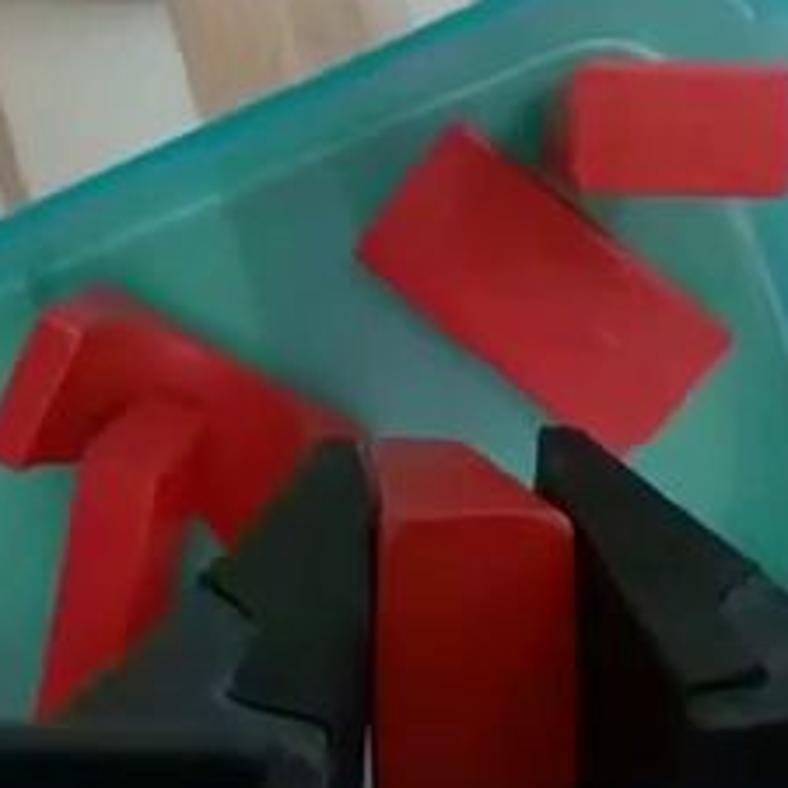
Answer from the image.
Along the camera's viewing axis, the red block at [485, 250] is 7 in out.
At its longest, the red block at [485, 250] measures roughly 2 in.
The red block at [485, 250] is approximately 1 in in width.
